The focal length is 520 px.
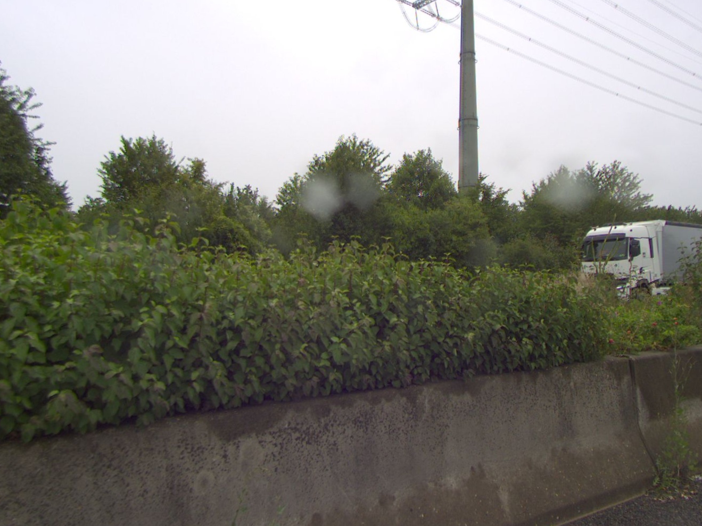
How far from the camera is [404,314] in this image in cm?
299

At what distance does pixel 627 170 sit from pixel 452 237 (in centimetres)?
1833

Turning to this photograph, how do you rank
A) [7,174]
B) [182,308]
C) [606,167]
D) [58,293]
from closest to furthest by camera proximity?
1. [58,293]
2. [182,308]
3. [7,174]
4. [606,167]

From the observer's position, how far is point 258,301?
7.64 ft

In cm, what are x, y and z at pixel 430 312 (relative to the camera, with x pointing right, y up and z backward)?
(46, -28, -306)

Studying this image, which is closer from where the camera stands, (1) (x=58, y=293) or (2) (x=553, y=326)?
(1) (x=58, y=293)

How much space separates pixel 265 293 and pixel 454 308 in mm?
1221

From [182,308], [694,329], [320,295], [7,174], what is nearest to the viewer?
[182,308]

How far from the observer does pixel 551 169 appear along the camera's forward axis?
151 ft

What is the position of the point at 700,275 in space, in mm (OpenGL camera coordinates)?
(3842, -133, -5880)

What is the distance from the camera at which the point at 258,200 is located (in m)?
31.2

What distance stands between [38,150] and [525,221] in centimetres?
3692

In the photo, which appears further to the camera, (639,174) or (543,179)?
(543,179)

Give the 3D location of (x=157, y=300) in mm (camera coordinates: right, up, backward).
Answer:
(-799, -148, -2149)

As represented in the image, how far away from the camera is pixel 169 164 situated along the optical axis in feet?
100.0

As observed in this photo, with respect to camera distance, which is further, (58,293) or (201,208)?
(201,208)

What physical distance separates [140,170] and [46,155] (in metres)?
5.13

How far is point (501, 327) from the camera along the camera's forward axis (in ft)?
10.7

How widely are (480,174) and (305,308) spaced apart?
4364 centimetres

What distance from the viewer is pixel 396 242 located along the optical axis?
29.3 metres

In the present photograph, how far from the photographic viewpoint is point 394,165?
44.6m

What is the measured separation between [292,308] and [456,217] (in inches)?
1188

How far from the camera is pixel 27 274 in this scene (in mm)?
2268
